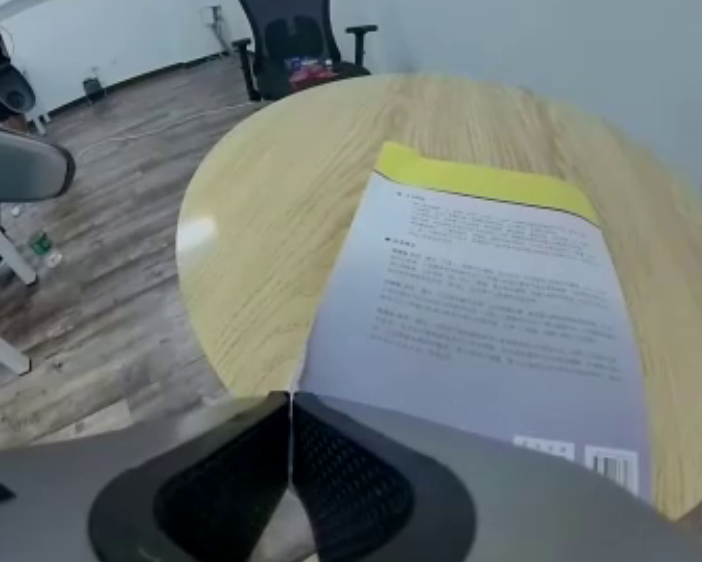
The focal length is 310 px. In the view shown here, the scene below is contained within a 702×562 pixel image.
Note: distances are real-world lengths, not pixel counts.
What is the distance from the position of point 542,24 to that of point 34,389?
2.540 meters

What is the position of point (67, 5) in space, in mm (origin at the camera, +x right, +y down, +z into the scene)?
(-2908, -2936, 1746)

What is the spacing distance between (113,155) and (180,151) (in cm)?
57.5

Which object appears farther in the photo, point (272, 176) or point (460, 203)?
point (272, 176)

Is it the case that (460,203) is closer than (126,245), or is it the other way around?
(460,203)

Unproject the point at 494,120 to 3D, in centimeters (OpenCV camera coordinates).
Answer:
(18.5, -19.4, 35.6)

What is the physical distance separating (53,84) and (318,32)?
3396mm

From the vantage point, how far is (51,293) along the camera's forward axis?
1008 mm

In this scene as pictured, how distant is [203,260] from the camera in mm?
208

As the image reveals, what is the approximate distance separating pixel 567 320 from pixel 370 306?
11.0 centimetres

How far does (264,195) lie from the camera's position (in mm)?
255

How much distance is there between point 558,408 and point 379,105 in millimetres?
378

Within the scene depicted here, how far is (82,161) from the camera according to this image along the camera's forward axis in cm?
167.8

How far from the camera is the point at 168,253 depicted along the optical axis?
1186 millimetres

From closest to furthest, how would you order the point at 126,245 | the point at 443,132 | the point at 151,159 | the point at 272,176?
the point at 272,176 → the point at 443,132 → the point at 126,245 → the point at 151,159

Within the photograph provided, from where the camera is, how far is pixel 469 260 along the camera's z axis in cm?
19.1

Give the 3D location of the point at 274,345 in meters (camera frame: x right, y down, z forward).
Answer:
(-0.041, 0.036, 0.170)

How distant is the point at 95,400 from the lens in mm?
790

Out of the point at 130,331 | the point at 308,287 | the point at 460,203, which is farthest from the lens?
the point at 130,331

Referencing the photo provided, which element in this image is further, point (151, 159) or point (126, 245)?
point (151, 159)

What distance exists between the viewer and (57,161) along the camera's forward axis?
88mm

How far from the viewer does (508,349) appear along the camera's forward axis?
155 mm

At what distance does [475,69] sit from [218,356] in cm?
190.9
